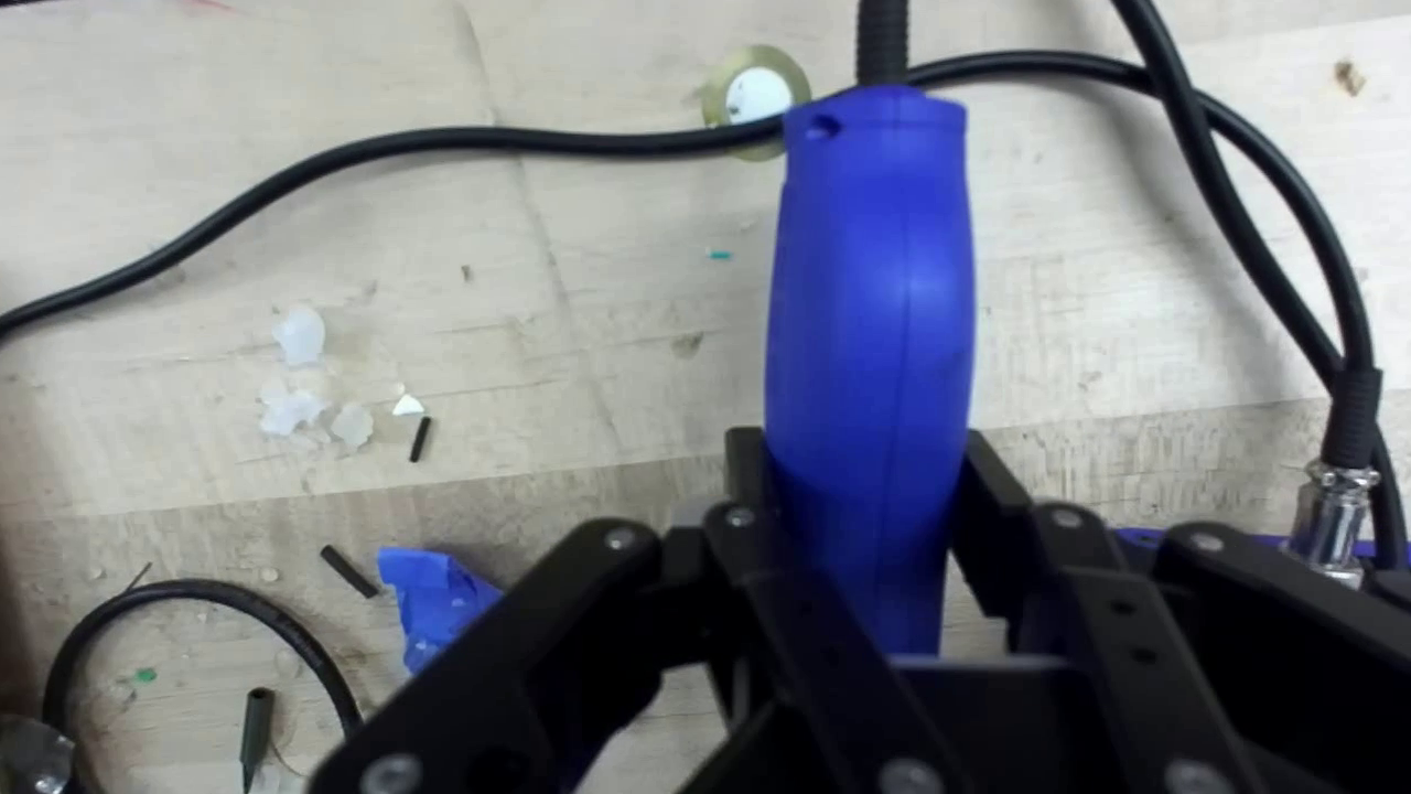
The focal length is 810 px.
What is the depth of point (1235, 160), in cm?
19.8
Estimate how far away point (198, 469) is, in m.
0.239
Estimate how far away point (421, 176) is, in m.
0.209
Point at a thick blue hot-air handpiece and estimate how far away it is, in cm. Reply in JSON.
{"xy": [869, 365], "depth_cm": 13.5}
